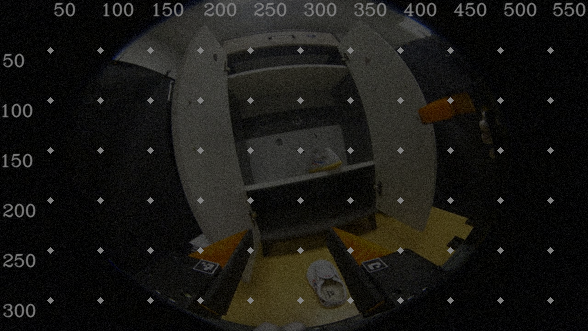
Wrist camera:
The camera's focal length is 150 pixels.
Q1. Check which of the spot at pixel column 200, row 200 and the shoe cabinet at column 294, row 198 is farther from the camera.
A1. The shoe cabinet at column 294, row 198.

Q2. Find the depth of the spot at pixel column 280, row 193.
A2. Approximately 64.5 cm.

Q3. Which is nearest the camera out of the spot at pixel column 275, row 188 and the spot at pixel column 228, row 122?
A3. The spot at pixel column 228, row 122.

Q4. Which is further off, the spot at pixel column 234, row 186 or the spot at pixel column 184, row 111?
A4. The spot at pixel column 234, row 186.

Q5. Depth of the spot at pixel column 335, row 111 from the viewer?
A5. Approximately 63.8 cm.

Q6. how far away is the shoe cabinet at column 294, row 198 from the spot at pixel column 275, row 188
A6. Approximately 10.0 cm.

